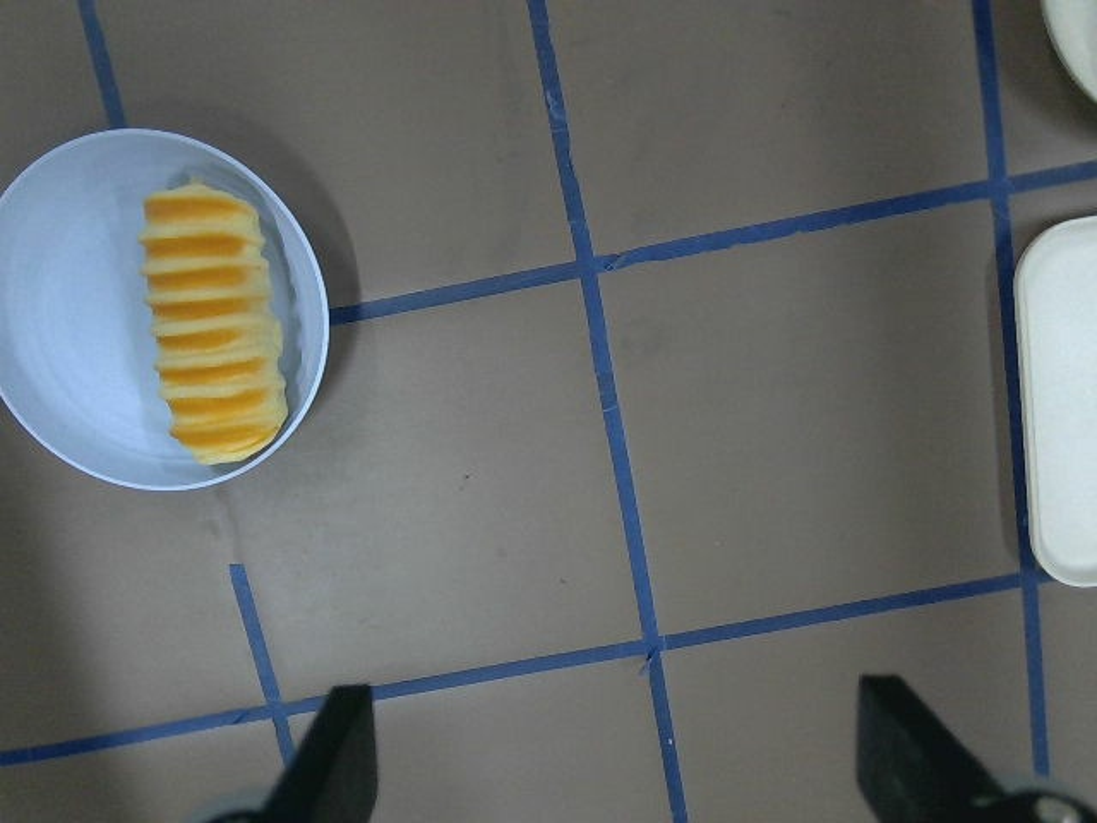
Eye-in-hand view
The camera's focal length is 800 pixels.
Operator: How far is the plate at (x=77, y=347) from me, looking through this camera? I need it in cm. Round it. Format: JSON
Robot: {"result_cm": 47}
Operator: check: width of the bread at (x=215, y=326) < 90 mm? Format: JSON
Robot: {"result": true}
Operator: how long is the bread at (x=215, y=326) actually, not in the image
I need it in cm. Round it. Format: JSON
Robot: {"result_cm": 15}
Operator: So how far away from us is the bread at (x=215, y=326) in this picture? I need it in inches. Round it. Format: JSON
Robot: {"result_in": 17}
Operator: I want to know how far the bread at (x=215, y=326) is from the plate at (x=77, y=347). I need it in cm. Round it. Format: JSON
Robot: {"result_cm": 11}
